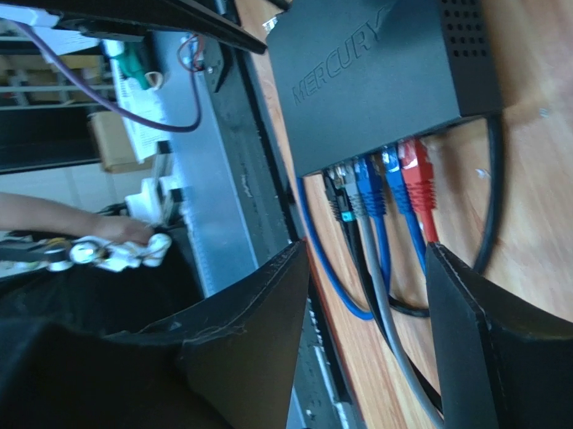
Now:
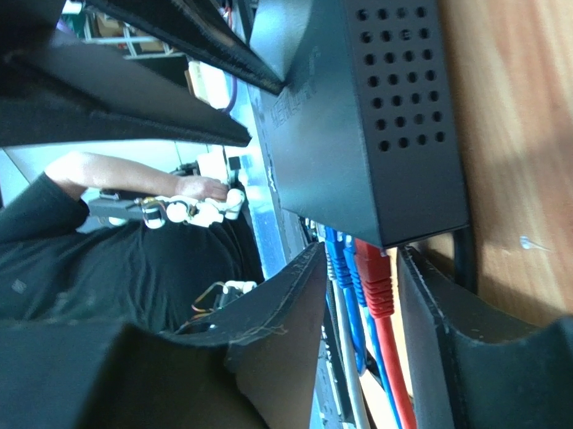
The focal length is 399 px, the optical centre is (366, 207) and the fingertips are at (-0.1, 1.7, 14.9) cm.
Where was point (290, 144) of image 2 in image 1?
[326, 108]
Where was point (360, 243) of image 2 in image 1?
[410, 148]
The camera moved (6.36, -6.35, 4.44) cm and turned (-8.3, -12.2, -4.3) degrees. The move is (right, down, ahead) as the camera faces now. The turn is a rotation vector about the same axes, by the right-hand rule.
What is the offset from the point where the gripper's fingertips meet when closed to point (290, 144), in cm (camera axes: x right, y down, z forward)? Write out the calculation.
In image 1: (326, 108)
Lens distortion: small
With the camera's turn undone = (326, 108) rotated by (8.3, 12.2, 4.3) degrees = (422, 44)
Shift in x = 422 − 290 = 132 px
Pixels from centre = 422 − 366 = 56 px
Depth = (focal length × move right − pixels from centre × move ahead) / shift = (399 × 6.36 − 56 × 4.44) / 132 = (2537.64 − 248.64) / 132 = 2289 / 132 = 17.3 cm
Right of the camera = (x − centre x) × depth / focal length = (290 − 366) × 17.3 / 399 = -3.3 cm
Down from the camera = (y − centre y) × depth / focal length = (144 − 207) × 17.3 / 399 = -2.7 cm
Offset = (right, down, depth) − fingertips = (-3.3, -2.7, 17.3) − (-0.1, 1.7, 14.9) = (-3.2, -4.4, 2.4) cm
Would closing now pinch that exact spot? no
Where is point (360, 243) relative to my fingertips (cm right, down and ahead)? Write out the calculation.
In image 1: (410, 148)
Lens distortion: small
With the camera's turn undone = (410, 148) rotated by (8.3, 12.2, 4.3) degrees = (510, 90)
Shift in y = 90 − 243 = -153 px
Pixels from centre = 90 − 207 = -117 px
Depth = (focal length × move down − pixels from centre × move ahead) / shift = (399 × (-6.35) − (-117) × 4.44) / (-153) = (-2533.65 − (-519.48)) / (-153) = -2014.17 / (-153) = 13.2 cm
Right of the camera = (x − centre x) × depth / focal length = (360 − 366) × 13.2 / 399 = -0.2 cm
Down from the camera = (y − centre y) × depth / focal length = (243 − 207) × 13.2 / 399 = 1.2 cm
Offset = (right, down, depth) − fingertips = (-0.2, 1.2, 13.2) − (-0.1, 1.7, 14.9) = (-0.1, -0.5, -1.7) cm
Would closing now pinch that exact spot? maybe
